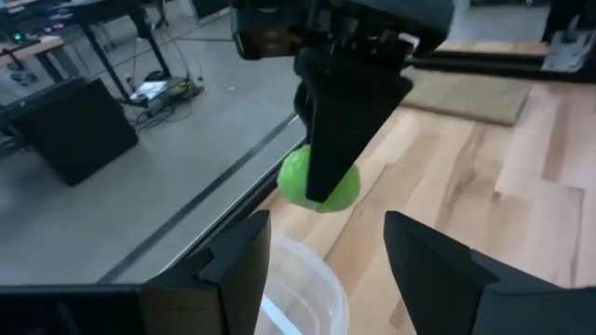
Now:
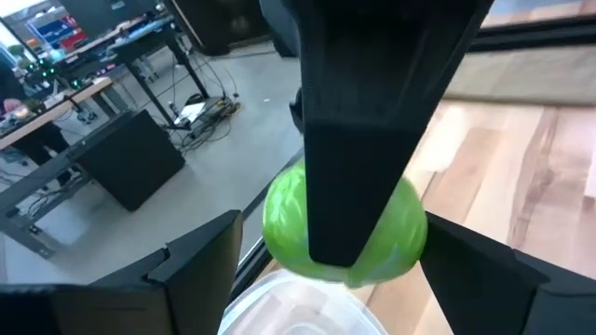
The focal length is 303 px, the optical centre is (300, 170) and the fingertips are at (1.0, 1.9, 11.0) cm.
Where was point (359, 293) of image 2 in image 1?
[318, 250]
